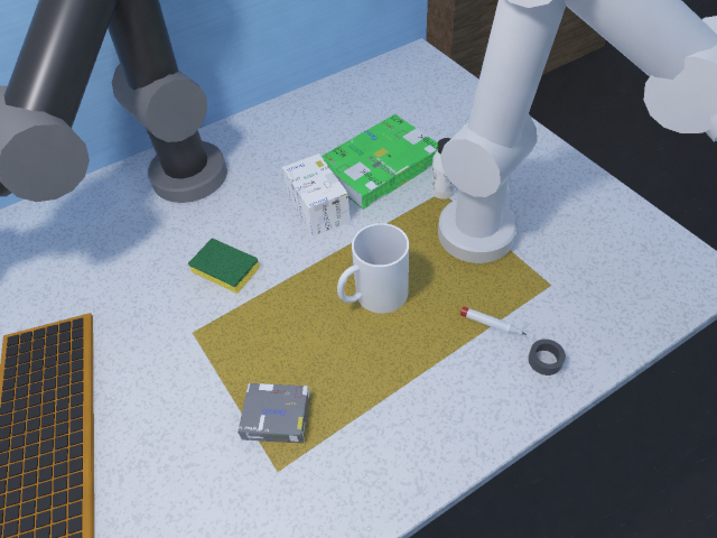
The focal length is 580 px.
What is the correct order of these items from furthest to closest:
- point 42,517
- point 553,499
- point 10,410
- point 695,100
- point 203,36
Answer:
1. point 553,499
2. point 203,36
3. point 10,410
4. point 42,517
5. point 695,100

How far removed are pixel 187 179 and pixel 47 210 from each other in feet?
0.885

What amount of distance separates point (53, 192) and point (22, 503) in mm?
391

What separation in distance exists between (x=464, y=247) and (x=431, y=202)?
0.473 feet

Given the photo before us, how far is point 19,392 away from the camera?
0.815 meters

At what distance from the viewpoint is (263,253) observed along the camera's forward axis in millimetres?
972

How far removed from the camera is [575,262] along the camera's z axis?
923 mm

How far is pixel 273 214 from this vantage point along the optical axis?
1027 millimetres

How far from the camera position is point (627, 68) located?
236.3cm

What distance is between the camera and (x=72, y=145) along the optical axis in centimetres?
73.3

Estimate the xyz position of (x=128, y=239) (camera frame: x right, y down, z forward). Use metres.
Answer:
(-0.400, -0.052, 1.010)

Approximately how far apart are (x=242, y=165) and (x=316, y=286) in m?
0.334

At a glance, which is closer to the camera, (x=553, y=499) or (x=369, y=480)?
(x=369, y=480)

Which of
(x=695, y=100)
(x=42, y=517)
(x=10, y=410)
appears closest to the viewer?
(x=695, y=100)

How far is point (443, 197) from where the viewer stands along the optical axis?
102.5 cm

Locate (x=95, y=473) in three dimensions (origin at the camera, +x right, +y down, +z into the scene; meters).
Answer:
(-0.341, 0.265, 0.755)

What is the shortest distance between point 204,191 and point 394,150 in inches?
13.90

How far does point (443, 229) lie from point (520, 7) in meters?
0.386

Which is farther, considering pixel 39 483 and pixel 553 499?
pixel 553 499

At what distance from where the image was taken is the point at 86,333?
34.46 inches

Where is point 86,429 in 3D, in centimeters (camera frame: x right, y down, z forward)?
(-36.4, 21.5, 77.8)

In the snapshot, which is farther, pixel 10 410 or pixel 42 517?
pixel 10 410

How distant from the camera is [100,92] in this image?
1.034 m
